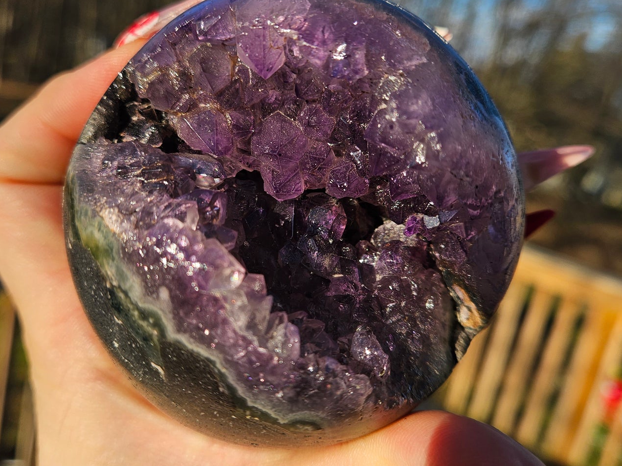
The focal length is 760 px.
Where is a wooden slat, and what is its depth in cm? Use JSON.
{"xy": [577, 385], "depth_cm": 291.6}
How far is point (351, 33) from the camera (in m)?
0.806
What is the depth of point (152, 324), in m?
0.812
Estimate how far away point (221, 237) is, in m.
0.787
